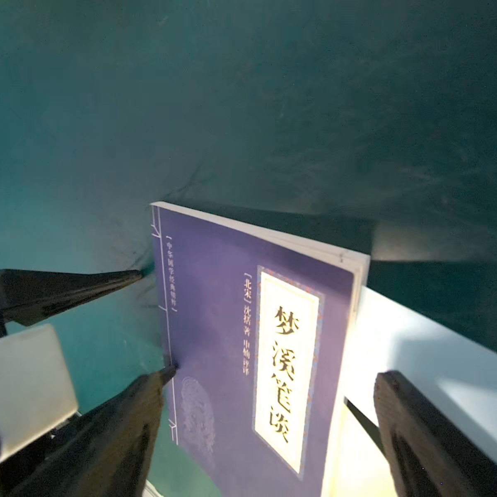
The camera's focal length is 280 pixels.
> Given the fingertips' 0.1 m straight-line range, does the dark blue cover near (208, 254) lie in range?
yes
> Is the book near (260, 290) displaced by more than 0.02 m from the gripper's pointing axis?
no
